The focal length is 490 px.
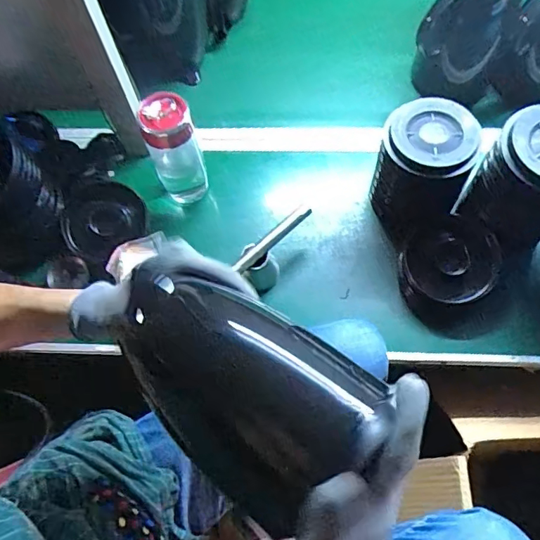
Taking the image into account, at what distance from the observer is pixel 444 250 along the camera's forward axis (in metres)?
0.673

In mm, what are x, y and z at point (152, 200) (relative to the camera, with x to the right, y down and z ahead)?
(-179, -105, 745)

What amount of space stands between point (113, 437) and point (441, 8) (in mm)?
700

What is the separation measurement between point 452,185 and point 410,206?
2.50 inches

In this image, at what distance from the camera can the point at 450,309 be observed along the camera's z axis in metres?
0.652

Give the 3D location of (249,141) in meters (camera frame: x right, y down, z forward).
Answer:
(-0.033, -0.202, 0.774)

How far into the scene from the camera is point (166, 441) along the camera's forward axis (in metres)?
0.543

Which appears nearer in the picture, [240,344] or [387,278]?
[240,344]

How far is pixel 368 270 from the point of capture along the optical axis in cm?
70.2

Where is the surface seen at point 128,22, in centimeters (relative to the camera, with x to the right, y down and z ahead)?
(-23.4, -41.0, 81.3)

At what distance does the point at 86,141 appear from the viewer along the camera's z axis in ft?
2.619

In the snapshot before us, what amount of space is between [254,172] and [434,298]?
344mm

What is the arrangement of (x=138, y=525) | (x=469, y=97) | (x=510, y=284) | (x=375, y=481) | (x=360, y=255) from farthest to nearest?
(x=469, y=97), (x=360, y=255), (x=510, y=284), (x=138, y=525), (x=375, y=481)

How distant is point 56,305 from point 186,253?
0.119 meters

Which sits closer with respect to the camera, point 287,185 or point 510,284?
point 510,284

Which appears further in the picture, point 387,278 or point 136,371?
point 387,278

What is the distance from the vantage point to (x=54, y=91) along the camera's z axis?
2.283 feet

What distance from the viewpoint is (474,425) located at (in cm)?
65.4

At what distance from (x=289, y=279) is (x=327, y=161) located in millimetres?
224

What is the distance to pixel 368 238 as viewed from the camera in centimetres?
71.8

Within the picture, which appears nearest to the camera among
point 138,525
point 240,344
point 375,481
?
point 375,481

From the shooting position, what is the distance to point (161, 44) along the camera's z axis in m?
0.839

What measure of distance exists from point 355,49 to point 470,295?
613 millimetres
